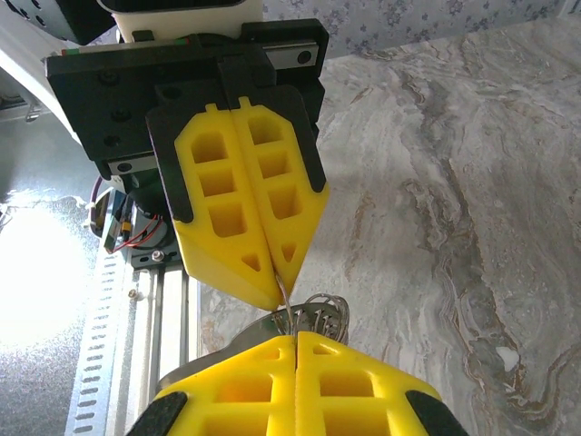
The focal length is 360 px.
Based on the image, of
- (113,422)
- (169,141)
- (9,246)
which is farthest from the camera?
(9,246)

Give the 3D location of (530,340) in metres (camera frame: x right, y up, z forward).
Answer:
(0.226, -0.115, 0.332)

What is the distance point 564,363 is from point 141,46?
0.404 meters

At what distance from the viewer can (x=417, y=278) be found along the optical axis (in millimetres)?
378

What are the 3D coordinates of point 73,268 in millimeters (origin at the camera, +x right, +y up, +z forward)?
(-269, -62, 435)

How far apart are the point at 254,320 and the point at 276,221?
285 mm

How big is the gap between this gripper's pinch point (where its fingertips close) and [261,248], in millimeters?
32

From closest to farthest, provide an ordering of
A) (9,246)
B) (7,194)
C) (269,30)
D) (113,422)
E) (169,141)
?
1. (169,141)
2. (269,30)
3. (113,422)
4. (9,246)
5. (7,194)

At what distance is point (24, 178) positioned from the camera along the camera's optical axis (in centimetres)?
53.0

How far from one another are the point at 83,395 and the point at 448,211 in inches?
17.36

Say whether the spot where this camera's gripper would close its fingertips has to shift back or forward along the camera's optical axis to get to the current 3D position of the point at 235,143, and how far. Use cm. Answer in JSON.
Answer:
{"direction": "forward", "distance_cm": 1.9}

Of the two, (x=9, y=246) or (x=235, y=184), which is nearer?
(x=235, y=184)

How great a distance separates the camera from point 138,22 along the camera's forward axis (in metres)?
0.120

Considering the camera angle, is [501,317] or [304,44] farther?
[501,317]

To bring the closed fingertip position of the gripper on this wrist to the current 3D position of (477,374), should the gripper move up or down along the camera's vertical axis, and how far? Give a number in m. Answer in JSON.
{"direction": "down", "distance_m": 0.107}

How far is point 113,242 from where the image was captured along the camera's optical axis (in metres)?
0.437

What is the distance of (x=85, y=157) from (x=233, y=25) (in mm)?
505

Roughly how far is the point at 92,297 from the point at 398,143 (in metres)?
0.435

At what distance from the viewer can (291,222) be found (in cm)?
11.1

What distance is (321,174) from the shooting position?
0.385 feet

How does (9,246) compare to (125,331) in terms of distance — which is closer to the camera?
(125,331)

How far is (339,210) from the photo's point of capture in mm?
439

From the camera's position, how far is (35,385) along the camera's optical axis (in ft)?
1.183

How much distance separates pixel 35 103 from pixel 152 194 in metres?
0.417

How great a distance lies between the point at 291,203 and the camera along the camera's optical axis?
0.387 feet

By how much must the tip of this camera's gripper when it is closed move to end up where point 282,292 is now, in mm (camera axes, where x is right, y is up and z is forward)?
(-4, 13, 15)

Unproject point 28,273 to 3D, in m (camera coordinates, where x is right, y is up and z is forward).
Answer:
(-0.327, -0.069, 0.436)
